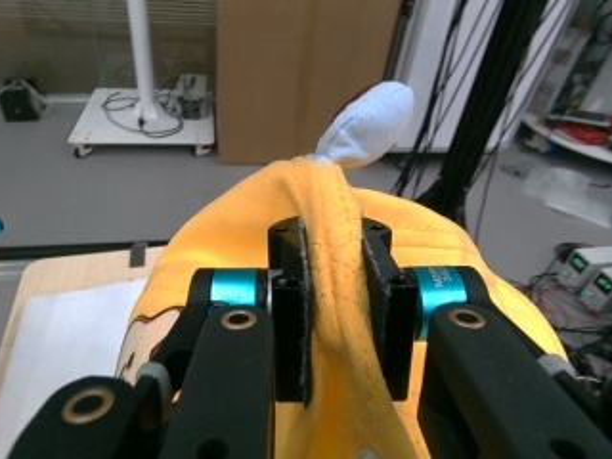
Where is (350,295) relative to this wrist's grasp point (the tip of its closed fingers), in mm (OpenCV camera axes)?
(7, 7, -25)

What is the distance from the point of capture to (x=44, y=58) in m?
2.240

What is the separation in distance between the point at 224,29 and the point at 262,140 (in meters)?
0.527

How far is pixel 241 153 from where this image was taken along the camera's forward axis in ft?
6.719

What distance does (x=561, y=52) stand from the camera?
2.493m

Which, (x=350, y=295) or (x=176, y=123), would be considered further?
(x=176, y=123)

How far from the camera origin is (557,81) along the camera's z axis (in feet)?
8.502

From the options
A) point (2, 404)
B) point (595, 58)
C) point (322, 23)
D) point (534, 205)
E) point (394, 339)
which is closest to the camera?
point (394, 339)

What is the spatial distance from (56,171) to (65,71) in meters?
0.836

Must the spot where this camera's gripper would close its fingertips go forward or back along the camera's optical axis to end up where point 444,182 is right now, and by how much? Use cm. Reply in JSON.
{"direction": "forward", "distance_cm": 129.9}

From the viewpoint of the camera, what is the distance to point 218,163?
2036 mm

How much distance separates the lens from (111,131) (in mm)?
2009

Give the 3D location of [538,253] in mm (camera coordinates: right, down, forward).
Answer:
(984, 101, 1815)

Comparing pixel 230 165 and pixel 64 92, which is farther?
pixel 64 92

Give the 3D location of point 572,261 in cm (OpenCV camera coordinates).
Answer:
(99.7, 11.8, 160.7)

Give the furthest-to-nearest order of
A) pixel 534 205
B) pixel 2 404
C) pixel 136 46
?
pixel 534 205, pixel 136 46, pixel 2 404

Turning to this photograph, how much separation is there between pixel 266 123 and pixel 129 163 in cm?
68.6

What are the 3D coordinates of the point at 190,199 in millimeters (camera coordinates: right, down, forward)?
(-504, -129, 1783)

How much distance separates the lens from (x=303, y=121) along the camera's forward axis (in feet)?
6.570

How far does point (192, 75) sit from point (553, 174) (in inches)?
83.22

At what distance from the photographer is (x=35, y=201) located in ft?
5.416

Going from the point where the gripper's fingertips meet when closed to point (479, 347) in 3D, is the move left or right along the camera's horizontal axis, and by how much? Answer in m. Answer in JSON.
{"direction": "right", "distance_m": 0.023}

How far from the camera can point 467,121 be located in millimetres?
1282

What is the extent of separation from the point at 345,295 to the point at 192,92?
7.592 ft

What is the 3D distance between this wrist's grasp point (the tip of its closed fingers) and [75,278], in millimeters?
532

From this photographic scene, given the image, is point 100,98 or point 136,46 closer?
point 136,46

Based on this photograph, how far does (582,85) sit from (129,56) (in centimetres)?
275.5
